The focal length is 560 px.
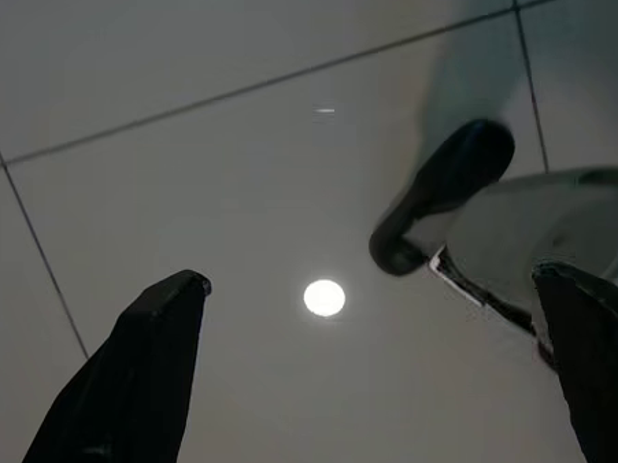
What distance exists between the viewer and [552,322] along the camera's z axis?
0.351 feet

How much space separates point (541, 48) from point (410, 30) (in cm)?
13.2

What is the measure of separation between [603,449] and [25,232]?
0.677 m

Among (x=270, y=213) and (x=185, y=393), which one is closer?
(x=185, y=393)

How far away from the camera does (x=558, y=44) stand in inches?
21.40

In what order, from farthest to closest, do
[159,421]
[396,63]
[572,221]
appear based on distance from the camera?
[396,63] → [572,221] → [159,421]

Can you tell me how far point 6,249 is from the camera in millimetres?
661

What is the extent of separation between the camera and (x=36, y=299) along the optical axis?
0.675 m

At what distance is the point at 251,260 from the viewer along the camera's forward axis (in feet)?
2.083

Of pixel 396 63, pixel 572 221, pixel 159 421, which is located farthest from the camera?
pixel 396 63

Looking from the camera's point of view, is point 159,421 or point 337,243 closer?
point 159,421

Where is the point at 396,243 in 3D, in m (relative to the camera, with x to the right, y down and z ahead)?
(0.096, 0.011, 0.603)

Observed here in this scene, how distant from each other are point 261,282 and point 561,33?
0.408m

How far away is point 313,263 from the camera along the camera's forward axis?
24.80 inches

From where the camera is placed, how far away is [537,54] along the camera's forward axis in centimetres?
54.8

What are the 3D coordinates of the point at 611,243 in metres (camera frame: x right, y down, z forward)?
(0.108, 0.004, 0.196)

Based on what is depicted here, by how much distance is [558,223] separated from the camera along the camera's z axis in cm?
23.3

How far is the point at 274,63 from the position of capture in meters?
0.572

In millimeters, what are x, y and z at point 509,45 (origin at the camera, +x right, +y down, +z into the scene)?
(200, -186, 545)

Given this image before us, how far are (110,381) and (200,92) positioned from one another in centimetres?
54.4

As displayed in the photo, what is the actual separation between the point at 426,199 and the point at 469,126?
8.6cm

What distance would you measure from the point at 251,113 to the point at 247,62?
5.2 cm
